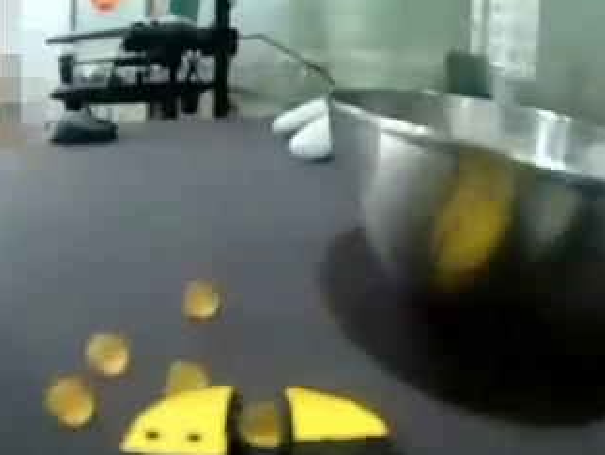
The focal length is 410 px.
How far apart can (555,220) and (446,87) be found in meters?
0.647

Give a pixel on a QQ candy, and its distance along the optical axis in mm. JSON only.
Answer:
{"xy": [263, 421], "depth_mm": 119}

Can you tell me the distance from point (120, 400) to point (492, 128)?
25.0 centimetres

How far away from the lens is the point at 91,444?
10.0cm

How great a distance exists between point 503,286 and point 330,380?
0.071 metres

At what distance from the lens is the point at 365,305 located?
0.188 meters

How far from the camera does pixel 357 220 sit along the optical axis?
28.0 cm

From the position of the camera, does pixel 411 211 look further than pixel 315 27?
No

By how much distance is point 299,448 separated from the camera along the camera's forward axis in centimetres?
8.2

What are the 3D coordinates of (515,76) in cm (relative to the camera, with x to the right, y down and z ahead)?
(32.6, -21.9, 51.8)

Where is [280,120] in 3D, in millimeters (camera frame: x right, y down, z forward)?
(-28, -143, 530)

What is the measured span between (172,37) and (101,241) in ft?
1.909

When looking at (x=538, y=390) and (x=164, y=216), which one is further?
(x=164, y=216)

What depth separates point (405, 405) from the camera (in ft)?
0.426

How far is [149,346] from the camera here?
14.8 cm

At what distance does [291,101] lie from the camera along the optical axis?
1113mm

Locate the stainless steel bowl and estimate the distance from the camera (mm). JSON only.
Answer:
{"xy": [532, 207], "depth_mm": 84}

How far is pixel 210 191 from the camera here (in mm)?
315

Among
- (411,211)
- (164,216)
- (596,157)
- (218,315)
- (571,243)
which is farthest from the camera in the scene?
(164,216)
